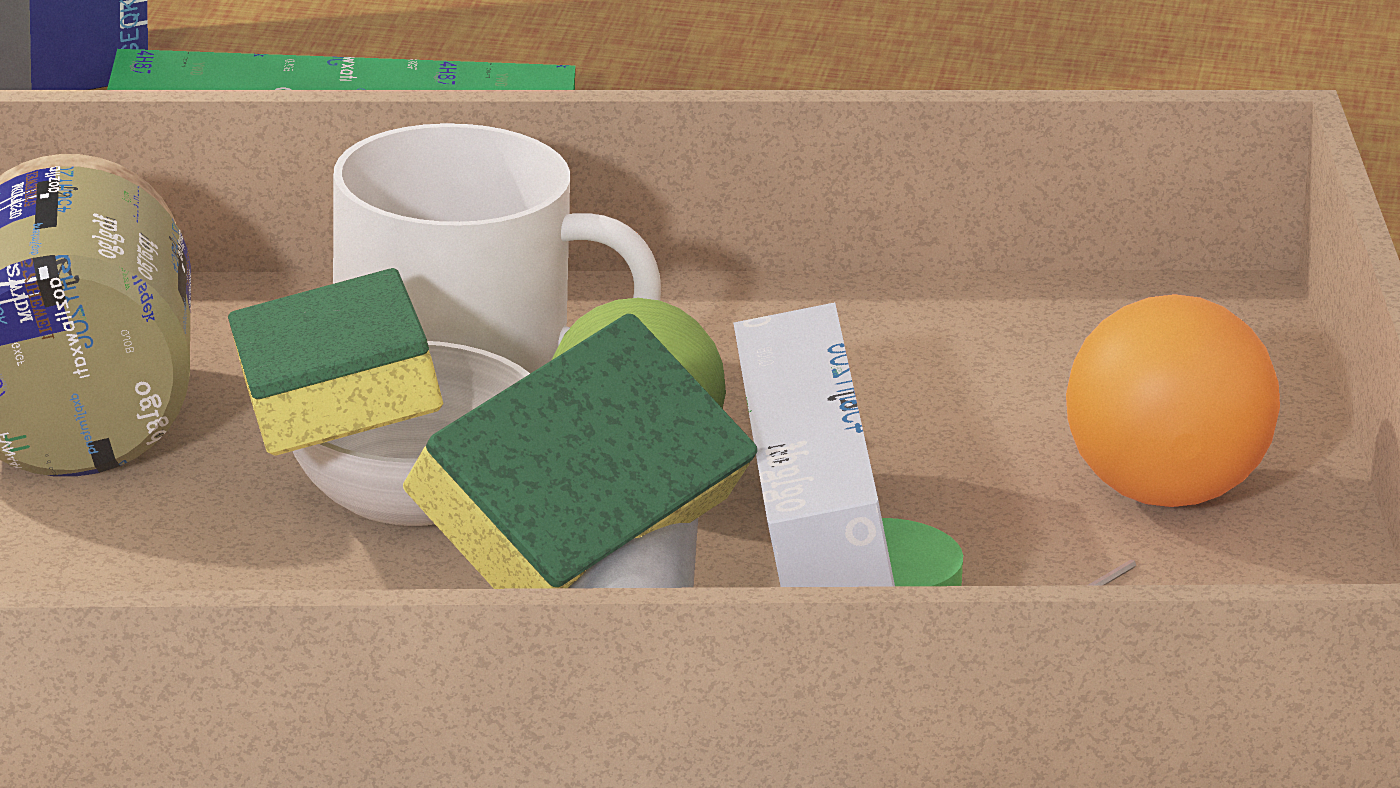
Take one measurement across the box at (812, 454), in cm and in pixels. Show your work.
Physical size: about 3.7 cm
Edges: (758, 465), (865, 444)
Size in the image = sqrt((865 - 758)^2 + (465 - 444)^2) = 109 px
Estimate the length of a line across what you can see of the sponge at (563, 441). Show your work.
Physical size: about 6.9 cm
Edges: (524, 378), (627, 542)
Size in the image = sqrt((627 - 524)^2 + (542 - 378)^2) = 194 px
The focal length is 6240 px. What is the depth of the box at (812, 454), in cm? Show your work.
Depth = focal length * physical size / size in the image = 6240 * 3.7 / 109 = 211.8 cm
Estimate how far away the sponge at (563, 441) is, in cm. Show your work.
Depth = focal length * physical size / size in the image = 6240 * 6.9 / 194 = 221.9 cm
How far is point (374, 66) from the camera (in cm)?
253.0
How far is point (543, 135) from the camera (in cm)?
238.0
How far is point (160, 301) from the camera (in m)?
2.216
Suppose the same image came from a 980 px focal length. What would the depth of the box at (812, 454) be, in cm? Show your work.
Depth = focal length * physical size / size in the image = 980 * 3.7 / 109 = 33.3 cm
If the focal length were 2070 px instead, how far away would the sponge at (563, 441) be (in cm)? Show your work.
Depth = focal length * physical size / size in the image = 2070 * 6.9 / 194 = 73.6 cm
